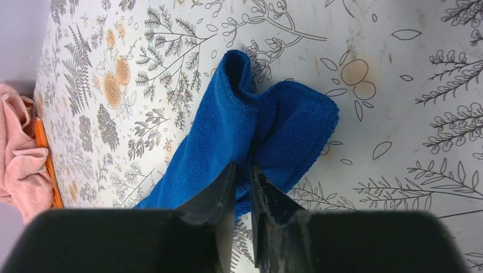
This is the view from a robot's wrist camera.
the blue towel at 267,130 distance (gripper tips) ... 28 mm.
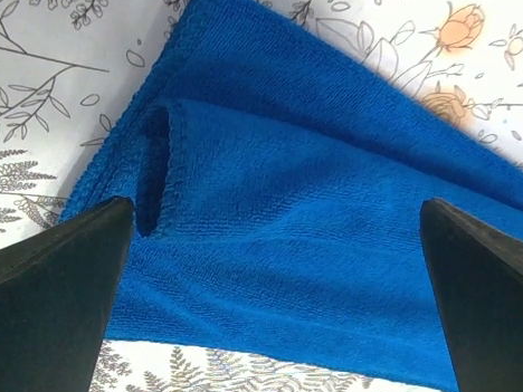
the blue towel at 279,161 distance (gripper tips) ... 22 mm.
